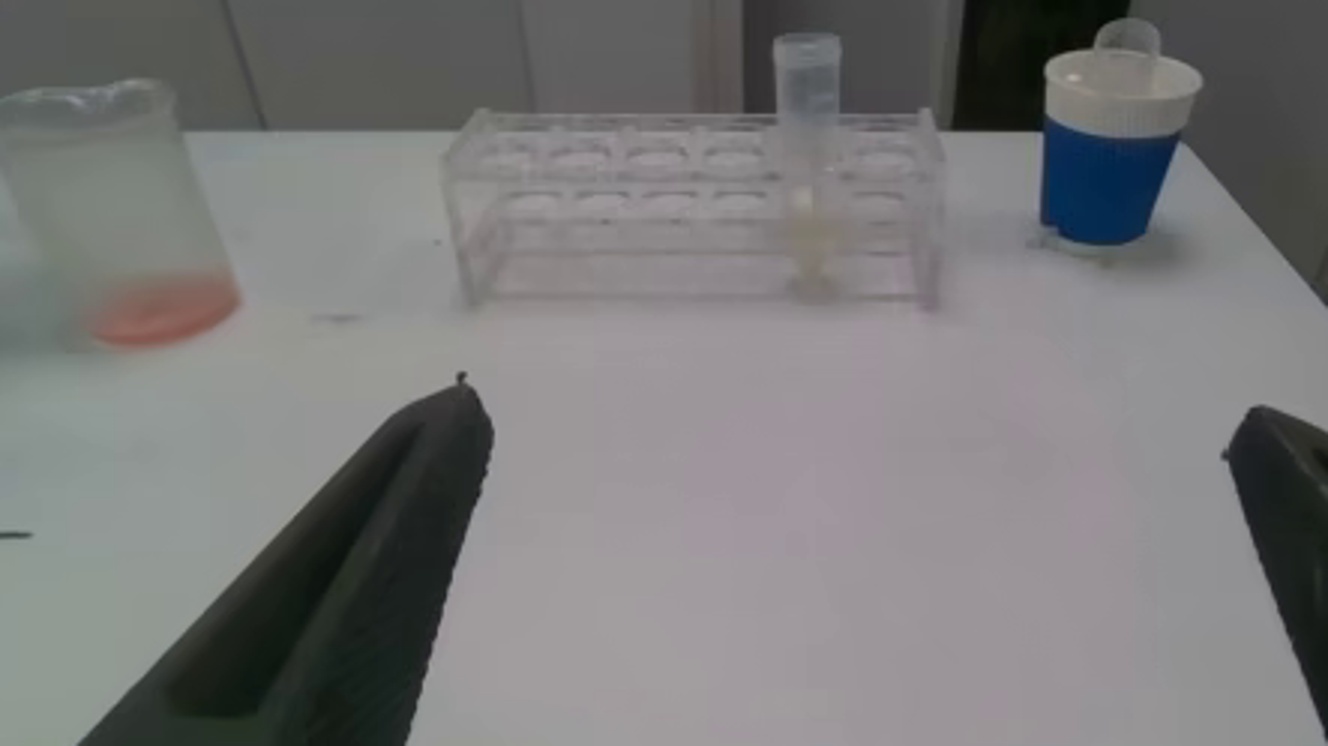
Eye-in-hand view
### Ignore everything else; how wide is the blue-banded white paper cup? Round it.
7 centimetres

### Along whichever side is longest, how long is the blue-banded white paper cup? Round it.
11 centimetres

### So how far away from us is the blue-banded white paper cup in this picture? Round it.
49 centimetres

